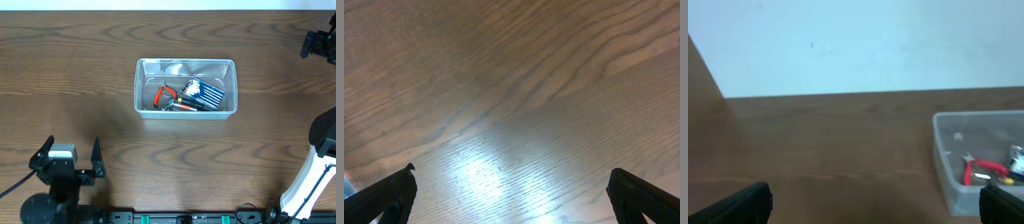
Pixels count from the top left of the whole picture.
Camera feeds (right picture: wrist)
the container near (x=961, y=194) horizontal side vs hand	Right.
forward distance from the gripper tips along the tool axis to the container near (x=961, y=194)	0.165m.
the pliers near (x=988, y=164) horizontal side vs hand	Right.
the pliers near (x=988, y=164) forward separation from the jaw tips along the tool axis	0.269m.
